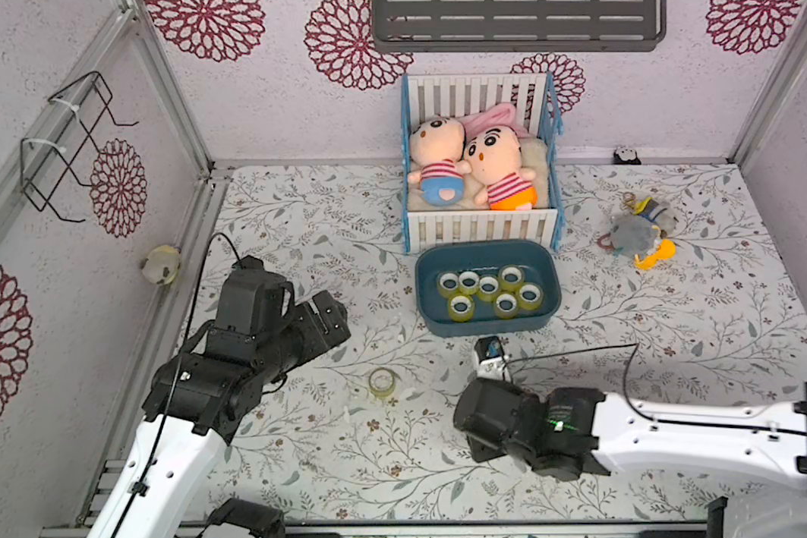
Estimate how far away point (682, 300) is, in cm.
102.3
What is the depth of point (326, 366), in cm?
94.5
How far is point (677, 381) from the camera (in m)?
0.93
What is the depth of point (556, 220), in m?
1.03
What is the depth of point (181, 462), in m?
0.46
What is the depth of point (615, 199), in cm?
118.1
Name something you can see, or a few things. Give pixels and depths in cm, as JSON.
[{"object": "plush doll orange shorts", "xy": [493, 159], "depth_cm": 104.2}, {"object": "small yellow white plush ball", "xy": [162, 262], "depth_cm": 104.7}, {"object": "plush doll blue shorts", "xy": [438, 148], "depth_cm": 107.8}]
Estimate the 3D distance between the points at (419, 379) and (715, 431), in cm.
52.8
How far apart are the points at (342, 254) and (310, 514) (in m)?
0.46
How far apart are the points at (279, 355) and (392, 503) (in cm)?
34.3
